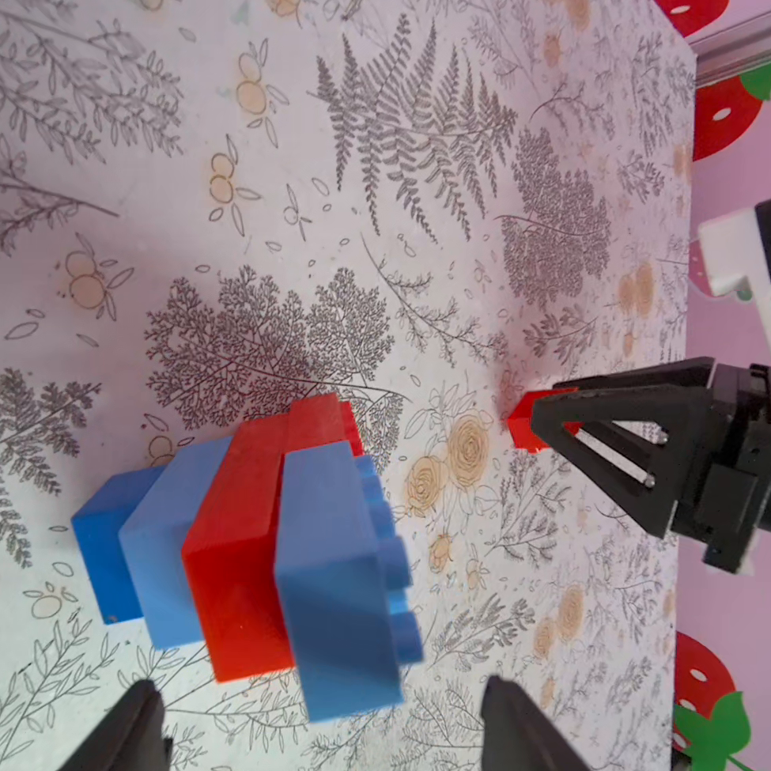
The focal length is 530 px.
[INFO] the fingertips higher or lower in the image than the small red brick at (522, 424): Lower
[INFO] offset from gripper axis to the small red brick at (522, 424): Right 11.5 cm; down 6.9 cm
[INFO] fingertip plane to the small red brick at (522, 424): 21.5 cm
